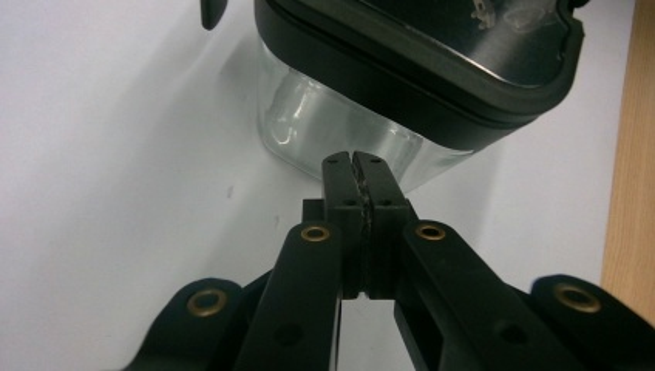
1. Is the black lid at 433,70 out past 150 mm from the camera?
no
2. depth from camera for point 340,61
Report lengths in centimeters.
6.9 cm
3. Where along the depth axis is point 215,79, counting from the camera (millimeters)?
150 mm
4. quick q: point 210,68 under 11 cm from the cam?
no
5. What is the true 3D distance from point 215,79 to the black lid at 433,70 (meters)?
0.113 m
